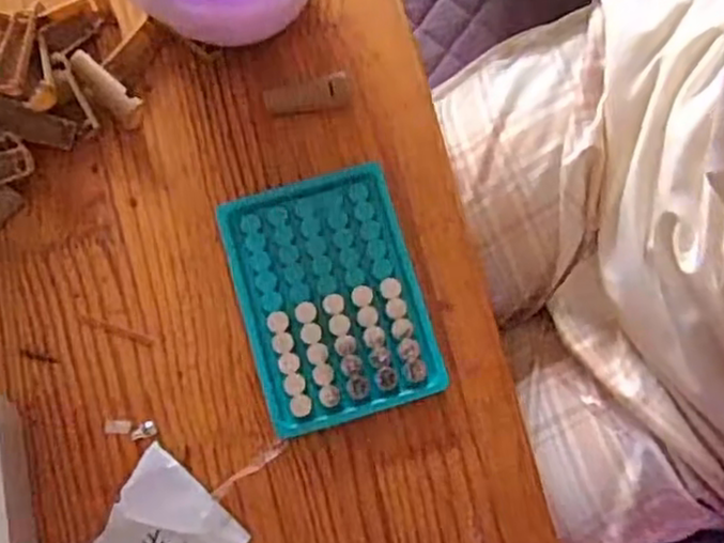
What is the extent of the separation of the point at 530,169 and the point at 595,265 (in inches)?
2.92

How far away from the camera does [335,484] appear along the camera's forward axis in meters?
0.400

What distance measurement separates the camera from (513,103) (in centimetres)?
44.6

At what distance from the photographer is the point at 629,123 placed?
422mm

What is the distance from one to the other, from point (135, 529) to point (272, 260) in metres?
0.158

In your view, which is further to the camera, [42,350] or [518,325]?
[518,325]

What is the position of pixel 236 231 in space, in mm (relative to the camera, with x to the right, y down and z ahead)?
(-69, -22, 414)

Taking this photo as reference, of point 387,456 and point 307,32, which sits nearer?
point 387,456

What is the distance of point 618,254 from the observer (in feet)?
1.387

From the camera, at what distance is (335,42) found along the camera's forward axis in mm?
446

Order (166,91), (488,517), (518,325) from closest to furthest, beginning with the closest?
1. (488,517)
2. (166,91)
3. (518,325)

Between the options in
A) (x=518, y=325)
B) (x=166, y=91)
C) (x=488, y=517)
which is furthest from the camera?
(x=518, y=325)

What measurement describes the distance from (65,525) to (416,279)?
0.225 metres

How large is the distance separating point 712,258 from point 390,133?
18.5 centimetres

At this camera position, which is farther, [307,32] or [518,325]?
[518,325]

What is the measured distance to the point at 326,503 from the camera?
0.398 meters

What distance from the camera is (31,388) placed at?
40.4 cm

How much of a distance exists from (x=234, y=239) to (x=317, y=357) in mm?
80

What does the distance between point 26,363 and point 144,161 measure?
0.424 ft

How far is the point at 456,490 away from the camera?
397 millimetres

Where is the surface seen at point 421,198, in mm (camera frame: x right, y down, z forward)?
(34, -42, 426)

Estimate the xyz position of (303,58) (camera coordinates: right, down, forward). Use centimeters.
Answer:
(-3.5, -12.5, 44.2)

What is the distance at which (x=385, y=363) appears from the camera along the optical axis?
15.67 inches
